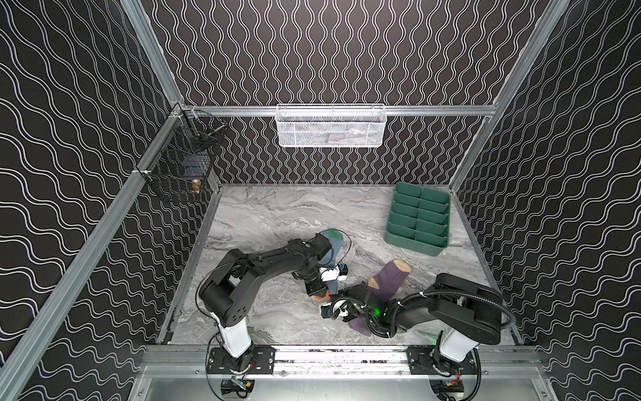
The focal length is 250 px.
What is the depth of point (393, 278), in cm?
91.9
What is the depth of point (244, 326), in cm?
59.3
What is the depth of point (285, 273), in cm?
60.8
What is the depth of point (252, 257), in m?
0.53
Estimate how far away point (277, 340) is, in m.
0.80
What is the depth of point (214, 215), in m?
1.12
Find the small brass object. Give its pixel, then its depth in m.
(196, 183), 0.829 m
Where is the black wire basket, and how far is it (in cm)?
(181, 163), 93.6 cm
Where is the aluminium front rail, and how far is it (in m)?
(378, 363), 0.769 m
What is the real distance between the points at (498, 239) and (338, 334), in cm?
69.3
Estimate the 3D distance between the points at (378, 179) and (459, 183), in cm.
39.7
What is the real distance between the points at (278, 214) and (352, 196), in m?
0.36
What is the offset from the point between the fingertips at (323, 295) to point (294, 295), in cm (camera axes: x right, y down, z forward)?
-10.4, 0.5, 1.7
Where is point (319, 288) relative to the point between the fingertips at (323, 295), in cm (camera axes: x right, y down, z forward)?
-1.2, -5.4, -9.2
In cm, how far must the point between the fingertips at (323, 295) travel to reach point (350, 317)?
12.1
